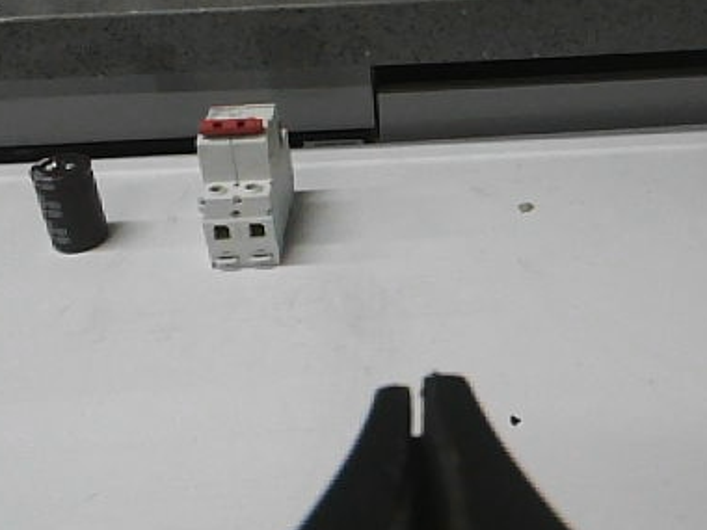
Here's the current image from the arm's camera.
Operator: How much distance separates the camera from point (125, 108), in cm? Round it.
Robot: I'd say 58 cm.
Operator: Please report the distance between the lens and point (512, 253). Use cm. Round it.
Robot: I'd say 46 cm.
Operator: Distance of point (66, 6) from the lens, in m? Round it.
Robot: Approximately 0.55 m.
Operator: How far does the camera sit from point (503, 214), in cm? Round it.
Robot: 49 cm.
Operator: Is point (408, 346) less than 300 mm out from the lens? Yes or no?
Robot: no
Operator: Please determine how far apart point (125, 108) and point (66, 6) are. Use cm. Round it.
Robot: That's roughly 7 cm.
